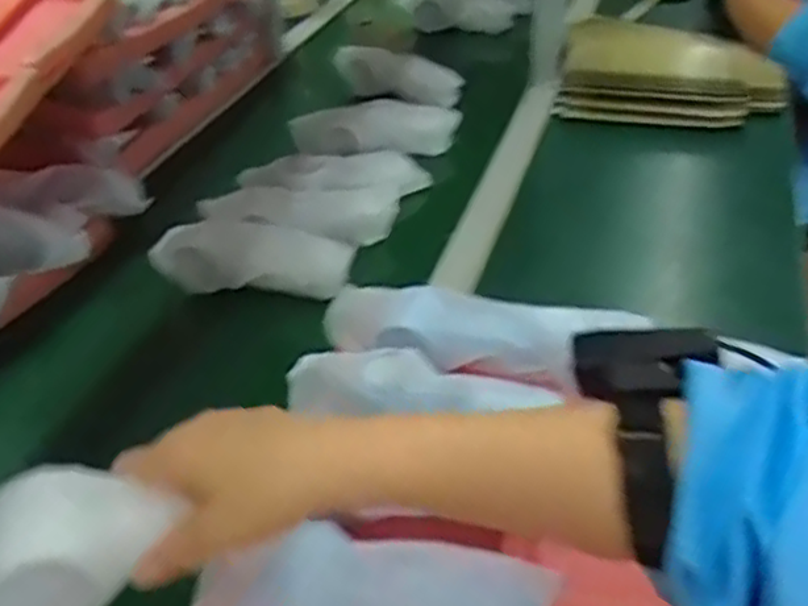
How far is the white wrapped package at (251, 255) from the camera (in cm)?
78.3
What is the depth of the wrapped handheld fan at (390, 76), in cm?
113.9
